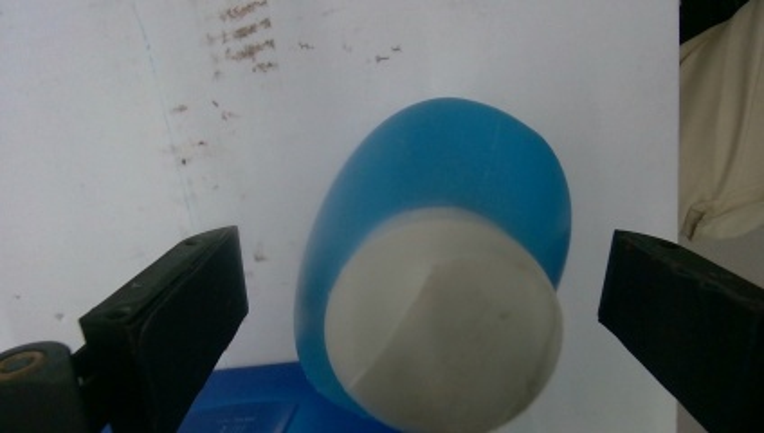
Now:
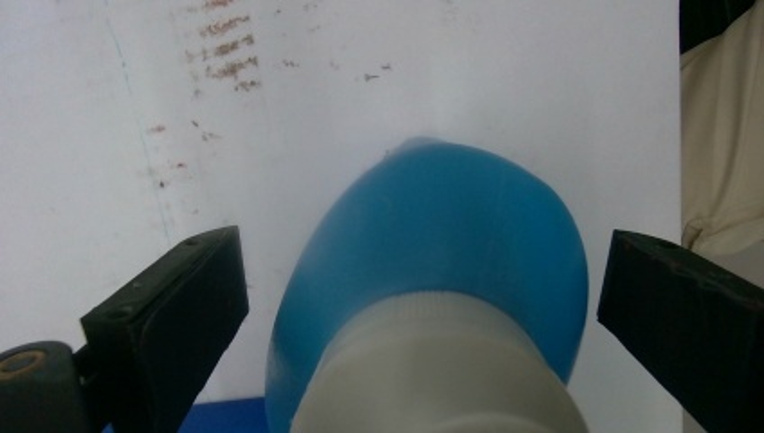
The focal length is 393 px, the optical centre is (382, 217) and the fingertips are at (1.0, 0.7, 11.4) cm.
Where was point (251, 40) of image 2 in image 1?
[268, 23]
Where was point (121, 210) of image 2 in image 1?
[146, 185]
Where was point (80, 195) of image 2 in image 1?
[107, 172]
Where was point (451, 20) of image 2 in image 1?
[459, 5]
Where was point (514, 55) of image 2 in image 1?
[519, 38]
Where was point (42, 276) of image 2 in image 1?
[73, 249]
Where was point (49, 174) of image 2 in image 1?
[79, 151]
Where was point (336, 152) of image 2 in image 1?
[347, 130]
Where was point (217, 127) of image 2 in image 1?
[235, 106]
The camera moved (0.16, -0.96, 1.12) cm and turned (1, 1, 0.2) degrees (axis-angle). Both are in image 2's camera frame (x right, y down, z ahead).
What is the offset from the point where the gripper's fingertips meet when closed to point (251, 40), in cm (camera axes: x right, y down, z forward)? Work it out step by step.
In image 1: (268, 23)
Lens distortion: small
With the camera's turn undone = (268, 23) rotated by (-1, -1, -0.2) degrees = (261, 31)
Shift in x = 261 - 251 = 10 px
Pixels from centre = 261 - 382 = -121 px
Depth = (focal length × move right - pixels from centre × move ahead) / shift = (393 × 0.16 - (-121) × 1.12) / 10 = (62.88 - (-135.52)) / 10 = 198.4 / 10 = 19.8 cm
Right of the camera = (x - centre x) × depth / focal length = (251 - 382) × 19.8 / 393 = -6.6 cm
Down from the camera = (y - centre y) × depth / focal length = (40 - 217) × 19.8 / 393 = -8.9 cm
From the fingertips = (right, down, depth) - fingertips = (-6.6, -8.9, 19.8) - (1.0, 0.7, 11.4) = (-7.6, -9.6, 8.4) cm
If I closed now, would that point be between the fingertips? no
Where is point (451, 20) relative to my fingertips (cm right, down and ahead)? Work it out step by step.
In image 1: (459, 5)
Lens distortion: small
With the camera's turn undone = (459, 5) rotated by (-1, -1, -0.2) degrees = (451, 14)
Shift in y = 14 - 20 = -6 px, too small to triangulate
Depth ≈ 19.3 cm
Right of the camera = (x - centre x) × depth / focal length = (451 - 382) × 19.3 / 393 = 3.4 cm
Down from the camera = (y - centre y) × depth / focal length = (20 - 217) × 19.3 / 393 = -9.7 cm
From the fingertips = (right, down, depth) - fingertips = (3.4, -9.7, 19.3) - (1.0, 0.7, 11.4) = (2.4, -10.4, 7.9) cm
If I closed now, would that point be between the fingertips? no
